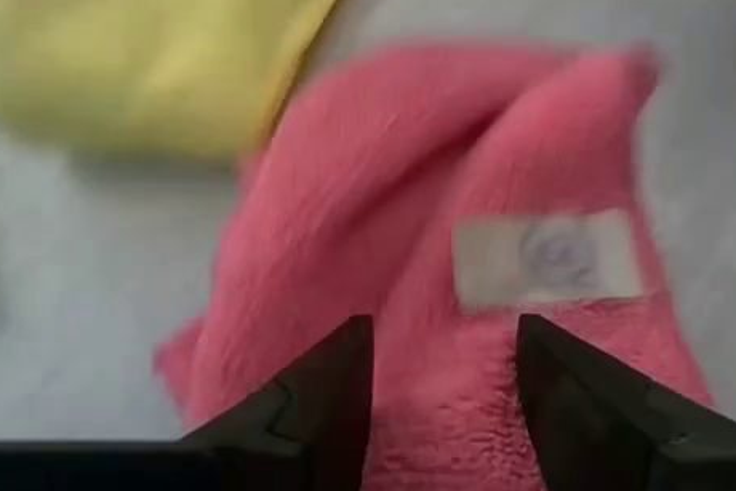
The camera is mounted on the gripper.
What is the separation between the fingertips and the white label?
~32 mm.
